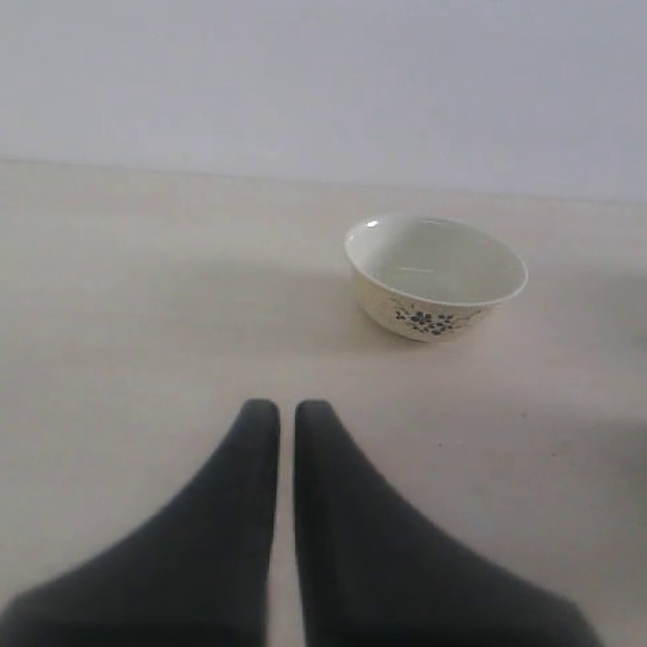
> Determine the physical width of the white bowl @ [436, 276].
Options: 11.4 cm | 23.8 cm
11.4 cm
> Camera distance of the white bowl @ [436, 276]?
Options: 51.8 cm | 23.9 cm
51.8 cm
